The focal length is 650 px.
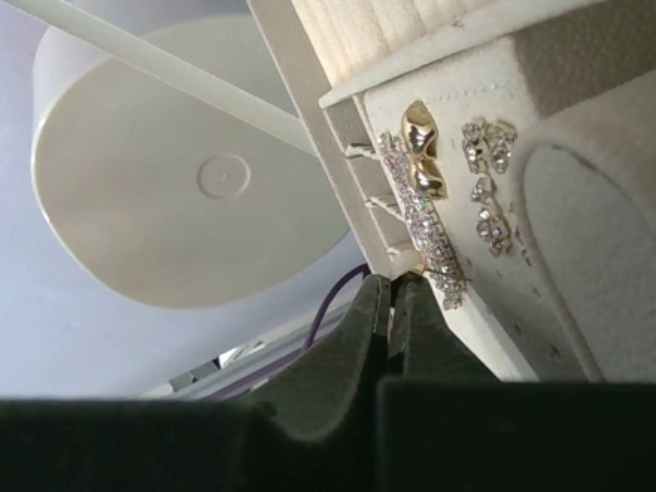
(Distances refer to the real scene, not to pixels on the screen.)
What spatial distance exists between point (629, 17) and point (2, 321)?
80.9 centimetres

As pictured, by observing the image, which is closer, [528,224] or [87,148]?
[528,224]

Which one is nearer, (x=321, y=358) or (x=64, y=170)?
(x=321, y=358)

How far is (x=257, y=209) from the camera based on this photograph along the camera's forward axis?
19.96 inches

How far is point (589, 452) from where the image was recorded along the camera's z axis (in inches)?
1.21

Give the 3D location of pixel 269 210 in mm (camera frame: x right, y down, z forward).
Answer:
(-43, -27, 511)

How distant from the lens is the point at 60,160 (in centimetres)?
44.3

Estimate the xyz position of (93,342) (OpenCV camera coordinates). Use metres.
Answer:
(-0.276, 0.114, 0.833)

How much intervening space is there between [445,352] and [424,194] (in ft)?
0.186

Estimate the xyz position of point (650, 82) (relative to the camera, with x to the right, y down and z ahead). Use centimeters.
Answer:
(2.9, -1.5, 5.4)

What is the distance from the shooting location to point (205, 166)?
0.476 metres

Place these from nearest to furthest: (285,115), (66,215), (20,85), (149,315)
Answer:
(285,115) → (66,215) → (20,85) → (149,315)

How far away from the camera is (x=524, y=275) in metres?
0.112

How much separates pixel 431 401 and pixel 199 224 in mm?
476

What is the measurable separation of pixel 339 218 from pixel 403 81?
0.400 meters

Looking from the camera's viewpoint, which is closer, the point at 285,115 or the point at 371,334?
the point at 371,334

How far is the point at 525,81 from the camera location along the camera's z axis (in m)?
0.073

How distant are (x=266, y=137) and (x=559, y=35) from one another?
41.7 cm

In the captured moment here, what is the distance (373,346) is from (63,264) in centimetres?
71.1

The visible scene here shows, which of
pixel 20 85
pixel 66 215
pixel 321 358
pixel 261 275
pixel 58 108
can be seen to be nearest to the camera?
pixel 321 358

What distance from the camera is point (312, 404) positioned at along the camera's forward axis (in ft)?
0.256

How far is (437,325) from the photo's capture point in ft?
0.352

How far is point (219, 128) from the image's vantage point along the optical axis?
464 millimetres
